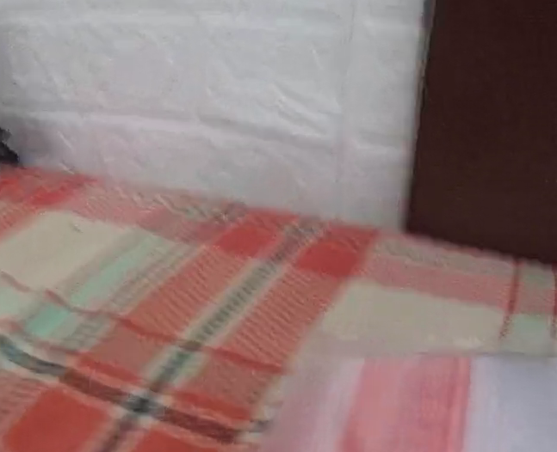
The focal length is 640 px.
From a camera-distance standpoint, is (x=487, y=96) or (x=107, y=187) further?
(x=107, y=187)

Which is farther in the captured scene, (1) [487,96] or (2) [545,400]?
(1) [487,96]

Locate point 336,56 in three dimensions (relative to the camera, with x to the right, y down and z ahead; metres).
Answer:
(0.030, -0.099, 0.365)

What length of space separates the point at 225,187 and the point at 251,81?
0.07m

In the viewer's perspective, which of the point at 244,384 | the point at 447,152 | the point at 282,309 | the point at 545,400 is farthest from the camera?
the point at 447,152

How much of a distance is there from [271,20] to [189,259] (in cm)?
15.2

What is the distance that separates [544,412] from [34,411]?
0.18m

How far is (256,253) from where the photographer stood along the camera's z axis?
1.088 ft

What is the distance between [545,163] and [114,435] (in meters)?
0.25

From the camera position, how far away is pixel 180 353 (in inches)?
9.93

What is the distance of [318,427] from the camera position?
0.536 feet

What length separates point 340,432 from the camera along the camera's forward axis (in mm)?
160

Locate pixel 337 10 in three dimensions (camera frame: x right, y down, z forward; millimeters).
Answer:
(29, -124, 355)

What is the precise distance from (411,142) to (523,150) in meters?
0.07

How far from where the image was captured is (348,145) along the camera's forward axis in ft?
1.25

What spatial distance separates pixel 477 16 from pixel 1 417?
0.28 m

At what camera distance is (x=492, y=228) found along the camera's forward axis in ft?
1.13

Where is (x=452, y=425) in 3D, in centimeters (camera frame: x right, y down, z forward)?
(4.4, 5.2, 15.6)

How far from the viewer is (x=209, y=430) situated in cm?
21.1

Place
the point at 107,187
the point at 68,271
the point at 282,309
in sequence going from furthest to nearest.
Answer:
the point at 107,187 → the point at 68,271 → the point at 282,309

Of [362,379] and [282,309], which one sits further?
[282,309]

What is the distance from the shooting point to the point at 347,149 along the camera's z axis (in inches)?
15.05

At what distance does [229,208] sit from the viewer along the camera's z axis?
388 millimetres
